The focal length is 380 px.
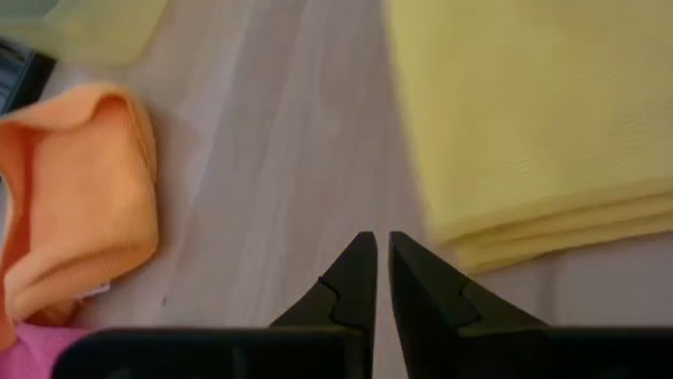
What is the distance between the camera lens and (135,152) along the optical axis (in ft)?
0.818

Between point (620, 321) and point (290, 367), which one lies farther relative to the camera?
point (620, 321)

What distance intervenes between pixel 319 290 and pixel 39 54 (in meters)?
0.508

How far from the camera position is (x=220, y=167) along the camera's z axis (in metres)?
0.232

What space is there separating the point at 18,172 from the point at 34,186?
0.014 metres

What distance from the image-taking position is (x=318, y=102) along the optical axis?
20.9 cm

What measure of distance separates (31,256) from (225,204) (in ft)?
0.431

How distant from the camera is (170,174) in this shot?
0.834 ft

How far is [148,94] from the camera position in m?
0.304

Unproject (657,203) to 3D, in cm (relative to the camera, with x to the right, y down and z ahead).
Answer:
(10.1, 0.4, 11.6)

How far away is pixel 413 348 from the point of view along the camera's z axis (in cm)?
8.0

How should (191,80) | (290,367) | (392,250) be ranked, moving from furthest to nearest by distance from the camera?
(191,80) → (392,250) → (290,367)

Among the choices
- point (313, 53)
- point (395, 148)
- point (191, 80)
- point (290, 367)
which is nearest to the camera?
point (290, 367)

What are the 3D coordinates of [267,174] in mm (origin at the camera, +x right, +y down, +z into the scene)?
(-38, -8, 210)

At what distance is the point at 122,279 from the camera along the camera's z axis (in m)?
0.241

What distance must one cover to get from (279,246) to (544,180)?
0.121 meters

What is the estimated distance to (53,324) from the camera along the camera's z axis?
0.243 m

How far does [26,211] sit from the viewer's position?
263mm

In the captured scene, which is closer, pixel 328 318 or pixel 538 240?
pixel 328 318

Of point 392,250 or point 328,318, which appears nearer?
point 328,318

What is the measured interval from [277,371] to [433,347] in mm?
41

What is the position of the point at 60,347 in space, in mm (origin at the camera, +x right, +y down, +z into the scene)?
(-162, 93, 227)

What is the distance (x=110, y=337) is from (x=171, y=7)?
36.7 centimetres
